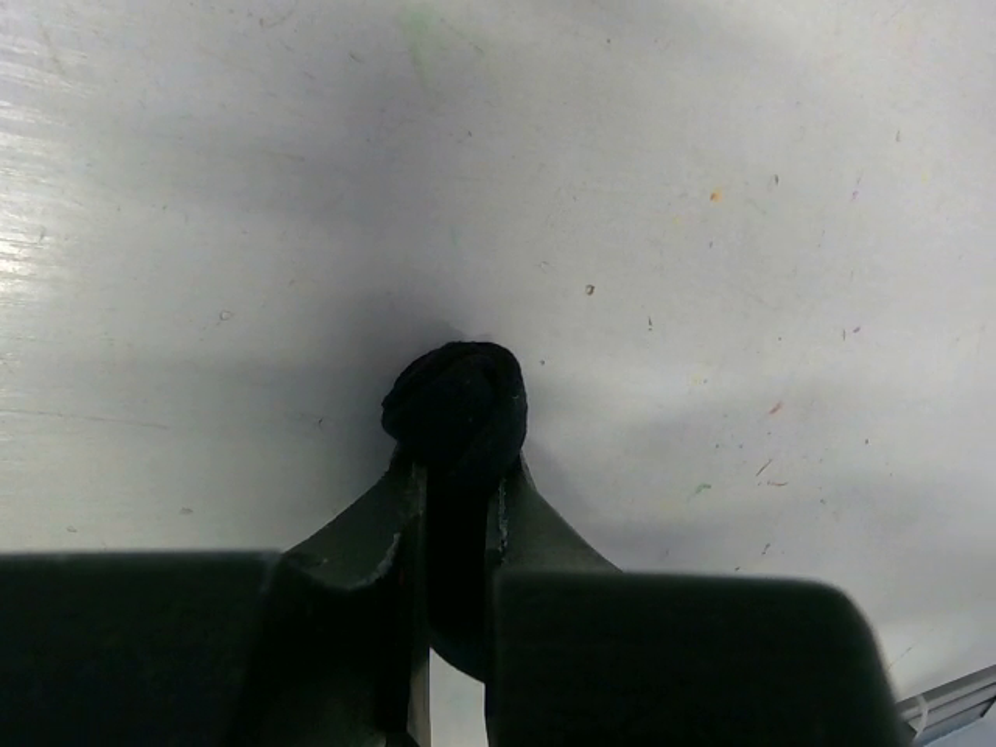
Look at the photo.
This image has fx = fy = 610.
1. What distance lies between the black fabric at (455, 405) and the tips of the gripper in centimetres? Reply in plain English.
Something like 2.4 cm.
